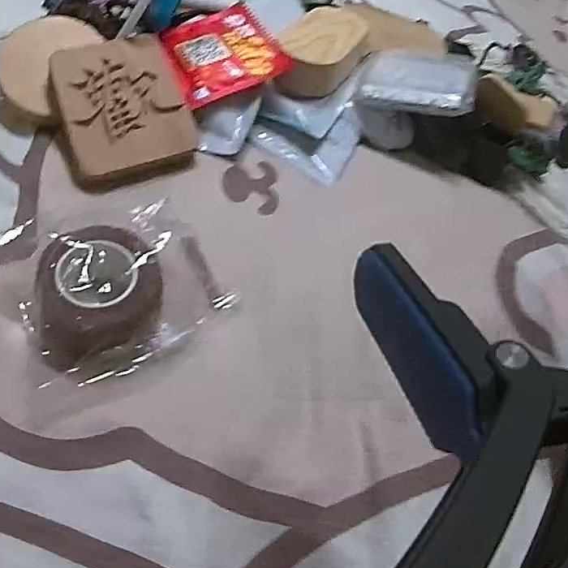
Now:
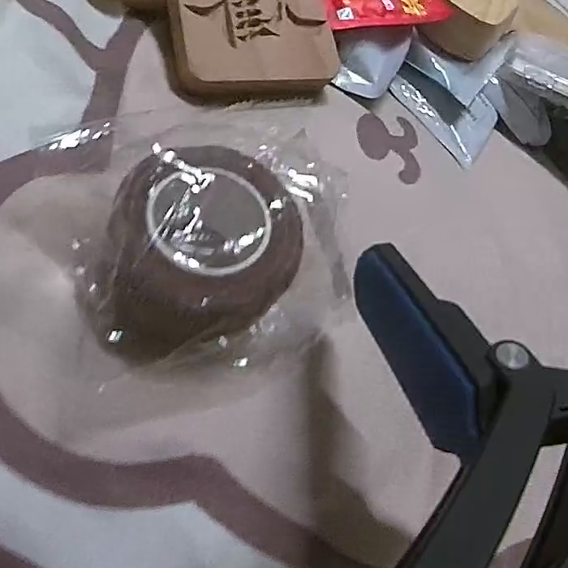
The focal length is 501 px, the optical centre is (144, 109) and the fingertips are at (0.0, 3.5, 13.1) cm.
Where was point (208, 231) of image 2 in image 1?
[94, 281]
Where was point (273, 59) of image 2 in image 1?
[144, 146]
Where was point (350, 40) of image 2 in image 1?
[210, 112]
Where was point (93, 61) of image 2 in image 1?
[15, 176]
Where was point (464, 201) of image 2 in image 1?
[322, 217]
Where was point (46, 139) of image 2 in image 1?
out of view
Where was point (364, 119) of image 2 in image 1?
[229, 172]
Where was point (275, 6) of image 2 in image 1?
[140, 103]
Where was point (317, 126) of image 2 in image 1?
[185, 189]
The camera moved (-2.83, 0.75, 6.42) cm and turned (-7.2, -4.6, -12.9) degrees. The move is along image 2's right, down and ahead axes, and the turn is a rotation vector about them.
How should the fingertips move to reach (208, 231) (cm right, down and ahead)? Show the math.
Match in image 1: (94, 281)
Lens distortion: small
Without the rotation = (94, 281) rotated by (7.2, 4.6, 12.9) degrees = (106, 202)
Shift in x = 106 - 208 = -102 px
Pixels from centre = 106 - 144 = -38 px
Depth = (focal length * move right - pixels from centre * move ahead) / shift = (501 * (-2.83) - (-38) * 6.42) / (-102) = (-1417.83 - (-243.96)) / (-102) = -1173.87 / (-102) = 11.5 cm
Right of the camera = (x - centre x) * depth / focal length = (208 - 144) * 11.5 / 501 = 1.5 cm
Down from the camera = (y - centre y) * depth / focal length = (231 - 109) * 11.5 / 501 = 2.8 cm
Offset = (right, down, depth) - fingertips = (1.5, 2.8, 11.5) - (0.0, 3.5, 13.1) = (1.5, -0.7, -1.6) cm
Would closing now pinch that exact spot? yes
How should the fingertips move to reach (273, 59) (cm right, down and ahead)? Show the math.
Match in image 1: (144, 146)
Lens distortion: small
Without the rotation = (144, 146) rotated by (7.2, 4.6, 12.9) degrees = (183, 87)
Shift in x = 183 - 273 = -90 px
Pixels from centre = 183 - 144 = 39 px
Depth = (focal length * move right - pixels from centre * move ahead) / shift = (501 * (-2.83) - 39 * 6.42) / (-90) = (-1417.83 - 250.38) / (-90) = -1668.21 / (-90) = 18.5 cm
Right of the camera = (x - centre x) * depth / focal length = (273 - 144) * 18.5 / 501 = 4.8 cm
Down from the camera = (y - centre y) * depth / focal length = (59 - 109) * 18.5 / 501 = -1.8 cm
Offset = (right, down, depth) - fingertips = (4.8, -1.8, 18.5) - (0.0, 3.5, 13.1) = (4.8, -5.3, 5.4) cm
Would closing now pinch that exact spot? no
